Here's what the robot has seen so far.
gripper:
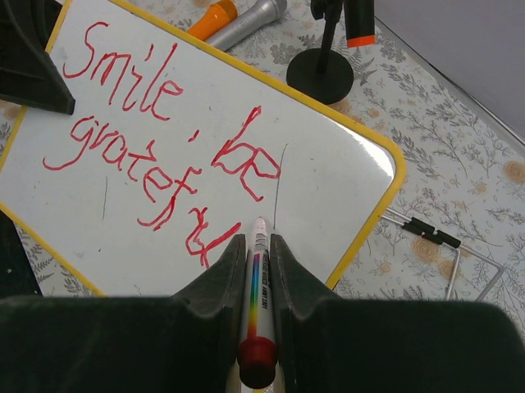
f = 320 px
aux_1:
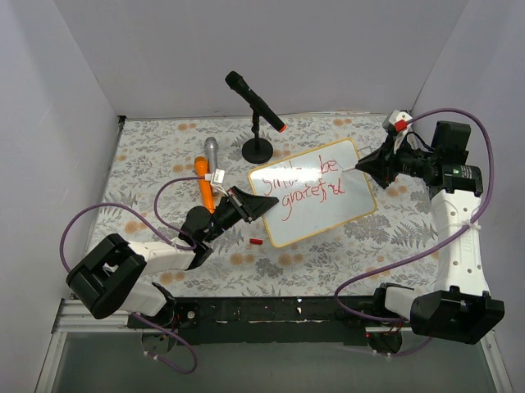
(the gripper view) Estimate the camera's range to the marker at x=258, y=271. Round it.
5 inches
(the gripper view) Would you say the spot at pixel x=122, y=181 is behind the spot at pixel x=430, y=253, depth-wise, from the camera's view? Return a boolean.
false
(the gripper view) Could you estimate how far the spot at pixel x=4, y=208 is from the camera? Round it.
11 inches
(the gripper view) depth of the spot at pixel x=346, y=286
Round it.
17 inches
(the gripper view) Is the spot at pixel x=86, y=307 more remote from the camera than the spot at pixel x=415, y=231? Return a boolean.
false
